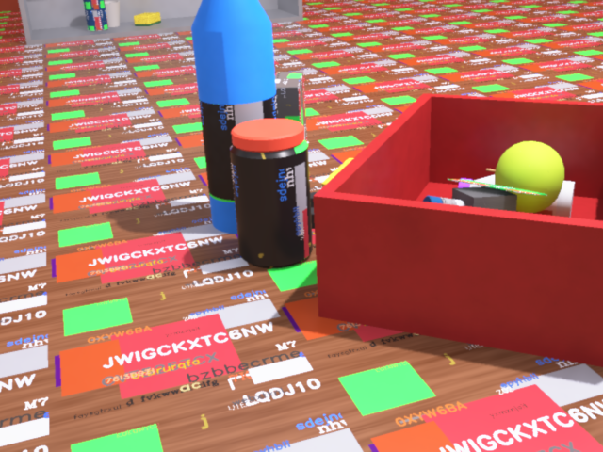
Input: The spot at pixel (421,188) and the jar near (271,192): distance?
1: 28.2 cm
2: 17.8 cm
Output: 1
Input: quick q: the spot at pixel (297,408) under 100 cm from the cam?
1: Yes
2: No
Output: 1
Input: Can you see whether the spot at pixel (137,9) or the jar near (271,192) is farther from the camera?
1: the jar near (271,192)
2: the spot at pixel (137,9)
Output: 2
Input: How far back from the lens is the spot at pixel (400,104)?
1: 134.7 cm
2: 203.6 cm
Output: 1
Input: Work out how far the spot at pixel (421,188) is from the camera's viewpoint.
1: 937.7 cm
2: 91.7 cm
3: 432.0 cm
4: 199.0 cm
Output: 2
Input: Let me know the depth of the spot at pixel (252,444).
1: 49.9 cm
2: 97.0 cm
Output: 1
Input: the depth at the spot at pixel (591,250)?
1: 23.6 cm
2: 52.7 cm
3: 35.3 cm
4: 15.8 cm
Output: 2
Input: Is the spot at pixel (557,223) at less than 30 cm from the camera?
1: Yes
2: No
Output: 2
